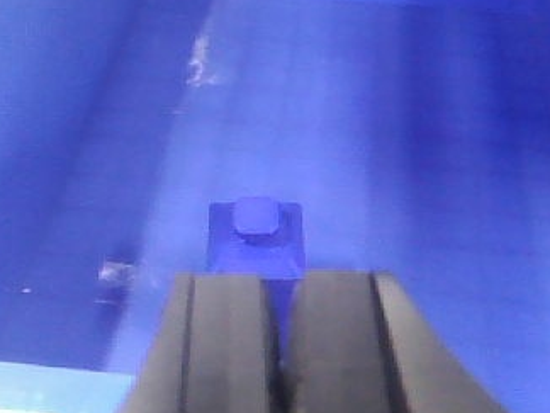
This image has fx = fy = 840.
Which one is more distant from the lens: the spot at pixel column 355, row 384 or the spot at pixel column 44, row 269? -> The spot at pixel column 44, row 269
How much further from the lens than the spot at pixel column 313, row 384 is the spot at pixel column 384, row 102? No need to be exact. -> 47 cm
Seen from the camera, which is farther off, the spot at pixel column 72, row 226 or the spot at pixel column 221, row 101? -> The spot at pixel column 221, row 101
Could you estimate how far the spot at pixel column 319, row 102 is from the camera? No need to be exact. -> 57 cm
